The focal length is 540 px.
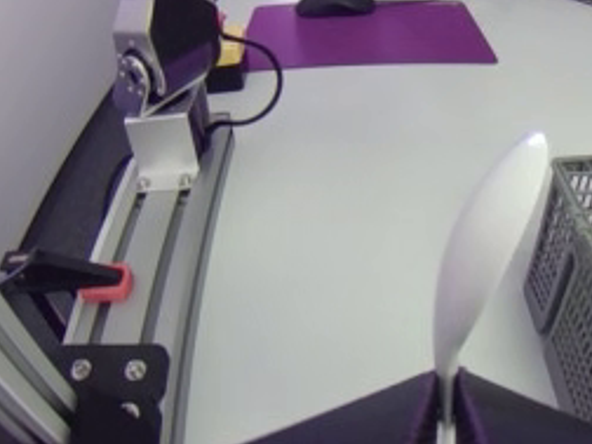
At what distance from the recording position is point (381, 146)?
0.53 meters

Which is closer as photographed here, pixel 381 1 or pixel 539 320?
pixel 539 320

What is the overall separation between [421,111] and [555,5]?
48.5cm

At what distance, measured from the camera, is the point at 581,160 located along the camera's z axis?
0.962ft

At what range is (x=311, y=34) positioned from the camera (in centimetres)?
75.0

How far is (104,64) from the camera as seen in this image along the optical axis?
7.246ft

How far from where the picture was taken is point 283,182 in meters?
0.50

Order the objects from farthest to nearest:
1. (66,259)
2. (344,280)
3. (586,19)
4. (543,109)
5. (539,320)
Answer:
(586,19)
(543,109)
(344,280)
(66,259)
(539,320)

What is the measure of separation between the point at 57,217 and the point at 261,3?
3.904 ft

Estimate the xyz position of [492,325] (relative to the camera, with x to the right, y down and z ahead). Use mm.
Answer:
(137, 74, 354)

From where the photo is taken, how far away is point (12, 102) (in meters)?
1.60

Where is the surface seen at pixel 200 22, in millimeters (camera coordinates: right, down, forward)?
(-82, -154, 399)

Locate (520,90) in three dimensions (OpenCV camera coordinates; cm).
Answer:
(26.5, -16.4, 59.5)

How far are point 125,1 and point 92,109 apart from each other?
1948 mm

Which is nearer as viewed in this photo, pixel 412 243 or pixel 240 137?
pixel 412 243

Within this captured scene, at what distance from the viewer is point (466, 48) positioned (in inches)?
26.94

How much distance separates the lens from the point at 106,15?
2.17 metres

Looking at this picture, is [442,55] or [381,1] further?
[381,1]

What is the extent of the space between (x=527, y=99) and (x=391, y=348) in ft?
1.26

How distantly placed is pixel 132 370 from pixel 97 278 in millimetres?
78

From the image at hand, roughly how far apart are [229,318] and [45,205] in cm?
164.1

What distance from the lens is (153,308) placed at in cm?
35.7

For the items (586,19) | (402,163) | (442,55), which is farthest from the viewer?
(586,19)
